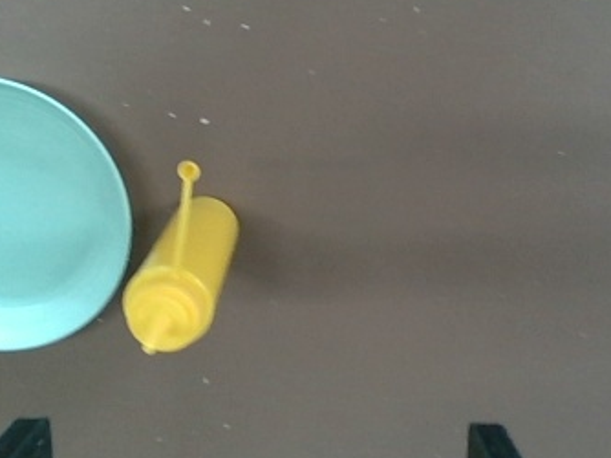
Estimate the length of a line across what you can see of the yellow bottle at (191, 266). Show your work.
Actual size ~ 4.6 cm
Edges: (152, 249), (224, 280)
Apparent size = sqrt((224 - 152)**2 + (280 - 249)**2) = 78 px
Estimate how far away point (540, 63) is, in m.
0.49
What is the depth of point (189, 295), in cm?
36.9
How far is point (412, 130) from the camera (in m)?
0.50
